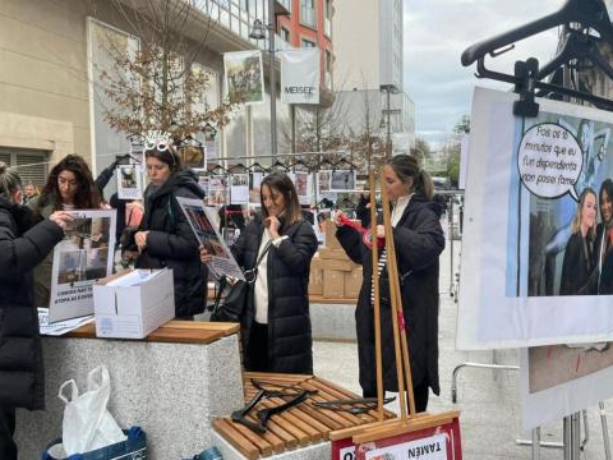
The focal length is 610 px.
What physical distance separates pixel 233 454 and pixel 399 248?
1.21 meters

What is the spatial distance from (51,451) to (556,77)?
258 cm

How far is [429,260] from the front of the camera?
10.0 ft

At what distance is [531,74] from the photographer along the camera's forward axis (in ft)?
5.64

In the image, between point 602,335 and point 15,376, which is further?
point 15,376

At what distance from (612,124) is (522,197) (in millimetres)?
469

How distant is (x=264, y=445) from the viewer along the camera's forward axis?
2427 mm

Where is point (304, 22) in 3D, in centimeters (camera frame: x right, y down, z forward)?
(-9, -1134, 3360)

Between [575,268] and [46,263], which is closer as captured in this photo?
[575,268]

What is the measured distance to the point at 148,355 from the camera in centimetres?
276

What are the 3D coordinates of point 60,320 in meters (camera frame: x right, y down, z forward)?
(-1.15, 0.42, 2.94)

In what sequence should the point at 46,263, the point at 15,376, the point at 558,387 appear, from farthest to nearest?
1. the point at 46,263
2. the point at 15,376
3. the point at 558,387

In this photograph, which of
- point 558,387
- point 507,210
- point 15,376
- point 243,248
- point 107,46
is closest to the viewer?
point 507,210

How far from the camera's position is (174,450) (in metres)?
2.75

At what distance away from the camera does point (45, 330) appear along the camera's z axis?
3030 mm

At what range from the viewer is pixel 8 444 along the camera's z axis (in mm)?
2840

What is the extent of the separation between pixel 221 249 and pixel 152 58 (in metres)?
7.83

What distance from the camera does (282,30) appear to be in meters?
30.3

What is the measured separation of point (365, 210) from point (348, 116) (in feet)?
105

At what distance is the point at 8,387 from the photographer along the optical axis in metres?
2.65

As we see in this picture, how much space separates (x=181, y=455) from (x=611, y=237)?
199cm

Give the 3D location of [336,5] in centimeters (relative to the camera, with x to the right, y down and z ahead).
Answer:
(340, -2528, 6917)

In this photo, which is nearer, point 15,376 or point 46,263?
point 15,376
